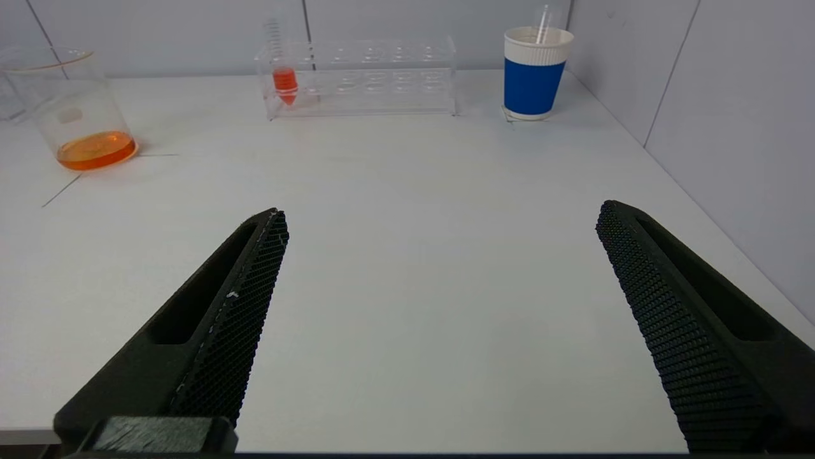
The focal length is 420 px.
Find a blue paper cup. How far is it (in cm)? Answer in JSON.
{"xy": [533, 59], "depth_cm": 45.0}
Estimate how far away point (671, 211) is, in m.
0.360
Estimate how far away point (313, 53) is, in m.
0.655
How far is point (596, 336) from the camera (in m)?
0.259
